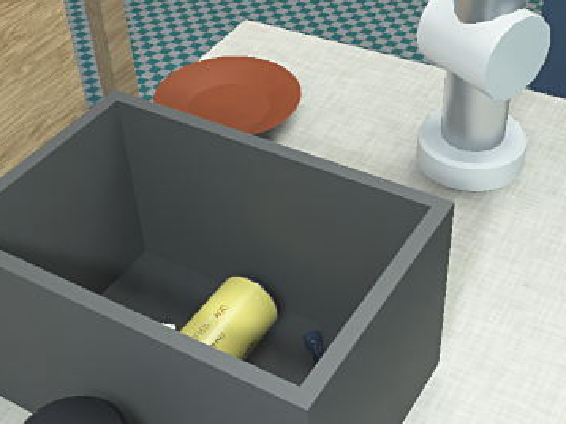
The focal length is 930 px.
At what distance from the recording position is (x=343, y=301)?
74.4 centimetres

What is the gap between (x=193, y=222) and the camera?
2.592 feet

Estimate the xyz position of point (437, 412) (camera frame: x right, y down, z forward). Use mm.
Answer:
(118, 153, 710)

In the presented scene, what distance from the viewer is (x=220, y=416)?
1.855ft

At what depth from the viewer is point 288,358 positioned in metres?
0.752

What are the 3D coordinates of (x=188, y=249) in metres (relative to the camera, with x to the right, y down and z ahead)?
(-0.083, 0.033, 0.818)

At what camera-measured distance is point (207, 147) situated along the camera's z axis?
722 millimetres

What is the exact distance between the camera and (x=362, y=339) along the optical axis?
0.553m

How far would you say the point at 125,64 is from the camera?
232.0 centimetres

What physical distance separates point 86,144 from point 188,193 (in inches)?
3.71

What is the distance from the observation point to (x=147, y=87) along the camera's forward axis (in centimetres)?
276.9

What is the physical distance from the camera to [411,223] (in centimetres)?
65.1

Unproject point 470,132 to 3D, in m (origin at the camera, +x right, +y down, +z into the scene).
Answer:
(0.179, -0.076, 0.882)
